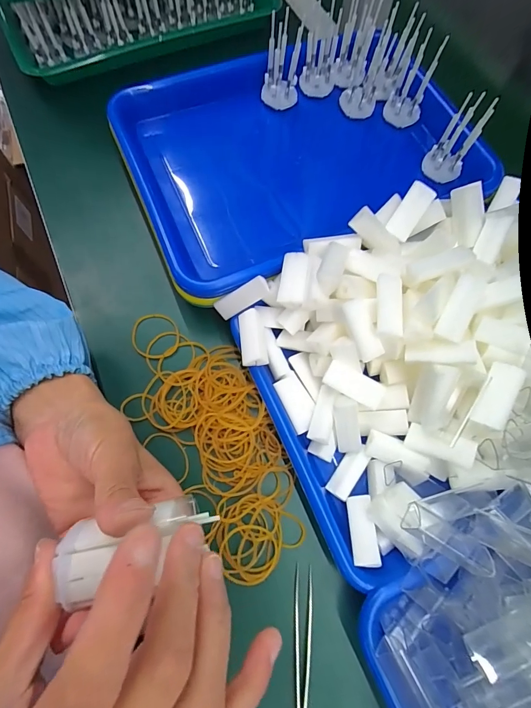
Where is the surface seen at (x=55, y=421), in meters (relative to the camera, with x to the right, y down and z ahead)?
(-0.125, 0.040, 0.211)

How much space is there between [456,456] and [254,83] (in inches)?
16.10

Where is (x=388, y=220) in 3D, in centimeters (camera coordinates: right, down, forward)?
(10.1, -11.0, 29.0)

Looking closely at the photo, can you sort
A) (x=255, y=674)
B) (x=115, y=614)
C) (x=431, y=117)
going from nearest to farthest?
(x=115, y=614) < (x=255, y=674) < (x=431, y=117)

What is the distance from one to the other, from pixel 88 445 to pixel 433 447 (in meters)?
0.226

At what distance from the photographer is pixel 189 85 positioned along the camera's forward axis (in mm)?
364

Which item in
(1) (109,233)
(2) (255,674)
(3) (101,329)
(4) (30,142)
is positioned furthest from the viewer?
(3) (101,329)

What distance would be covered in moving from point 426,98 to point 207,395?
38.9cm

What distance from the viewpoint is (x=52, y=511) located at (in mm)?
208

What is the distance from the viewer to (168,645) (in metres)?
0.121

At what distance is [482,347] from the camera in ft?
0.823

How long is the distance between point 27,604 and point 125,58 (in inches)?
21.09

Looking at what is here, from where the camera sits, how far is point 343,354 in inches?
10.43

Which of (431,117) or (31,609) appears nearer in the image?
(31,609)

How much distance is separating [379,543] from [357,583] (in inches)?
1.29

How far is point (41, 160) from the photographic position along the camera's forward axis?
60.3 cm

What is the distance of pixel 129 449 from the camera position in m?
0.191

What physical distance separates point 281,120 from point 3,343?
1.186 ft

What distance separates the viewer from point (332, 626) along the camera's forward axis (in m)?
0.255

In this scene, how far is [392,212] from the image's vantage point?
29.0 centimetres

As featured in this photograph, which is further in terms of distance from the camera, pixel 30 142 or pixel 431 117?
pixel 30 142

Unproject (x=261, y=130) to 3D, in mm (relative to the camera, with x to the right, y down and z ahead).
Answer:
(-5, -259, 409)

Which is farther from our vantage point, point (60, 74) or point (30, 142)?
point (30, 142)
